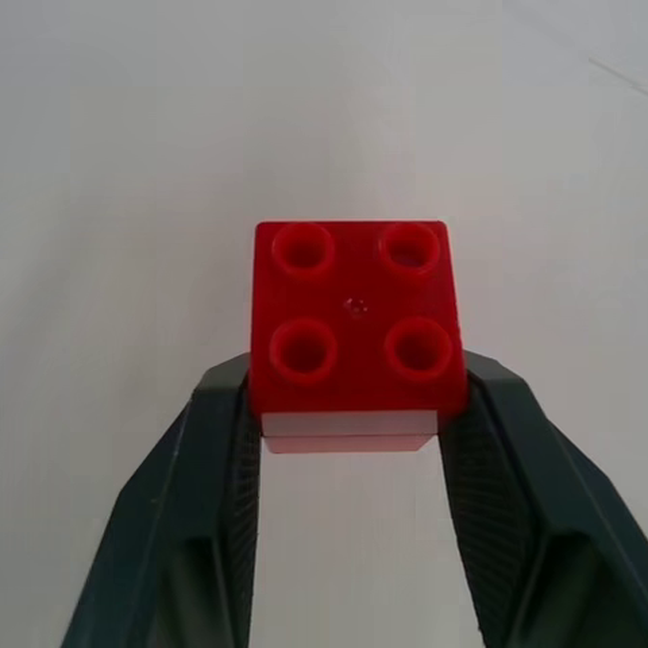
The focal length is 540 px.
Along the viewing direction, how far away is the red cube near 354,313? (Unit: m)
0.080
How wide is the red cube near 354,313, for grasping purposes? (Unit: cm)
3.1
